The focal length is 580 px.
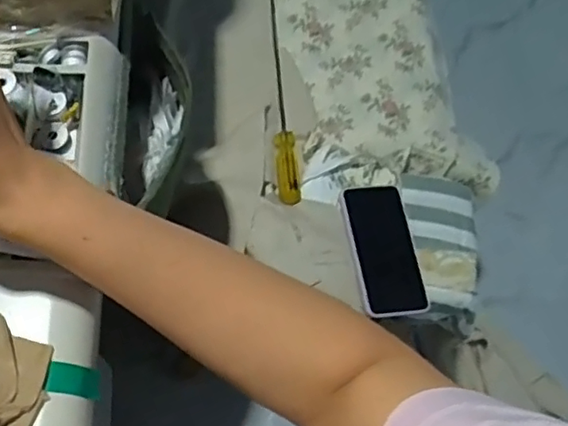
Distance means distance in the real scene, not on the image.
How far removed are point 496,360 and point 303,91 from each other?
66.5 centimetres

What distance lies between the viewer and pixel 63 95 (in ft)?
1.262

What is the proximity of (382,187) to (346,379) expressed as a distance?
0.458 meters

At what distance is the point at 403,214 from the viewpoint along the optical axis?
75.4cm

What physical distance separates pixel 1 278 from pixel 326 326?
0.190 metres

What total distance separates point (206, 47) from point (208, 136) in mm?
147

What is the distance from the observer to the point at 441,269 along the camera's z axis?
2.411 ft

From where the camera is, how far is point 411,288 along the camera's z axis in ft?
2.351

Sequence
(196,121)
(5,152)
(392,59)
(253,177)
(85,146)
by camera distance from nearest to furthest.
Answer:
(5,152) < (85,146) < (253,177) < (196,121) < (392,59)

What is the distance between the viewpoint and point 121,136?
1.315 ft

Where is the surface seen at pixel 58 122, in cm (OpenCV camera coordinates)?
(-15.0, -6.0, 37.6)

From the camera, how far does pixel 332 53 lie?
88.2 centimetres

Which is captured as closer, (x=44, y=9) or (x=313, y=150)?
(x=44, y=9)

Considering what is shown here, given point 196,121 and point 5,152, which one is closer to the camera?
point 5,152

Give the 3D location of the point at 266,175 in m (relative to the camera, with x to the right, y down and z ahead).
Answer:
(-0.026, -0.044, 0.735)

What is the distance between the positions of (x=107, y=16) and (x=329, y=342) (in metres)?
0.269

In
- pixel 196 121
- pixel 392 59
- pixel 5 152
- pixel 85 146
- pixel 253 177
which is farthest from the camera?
pixel 392 59

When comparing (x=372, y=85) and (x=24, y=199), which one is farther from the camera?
(x=372, y=85)

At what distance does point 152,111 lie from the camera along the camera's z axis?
500mm

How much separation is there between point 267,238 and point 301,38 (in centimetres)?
34.4

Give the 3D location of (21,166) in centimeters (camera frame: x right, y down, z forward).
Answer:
(-12.6, -2.3, 26.6)

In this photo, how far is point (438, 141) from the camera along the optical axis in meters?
0.851

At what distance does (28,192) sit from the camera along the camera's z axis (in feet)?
0.868
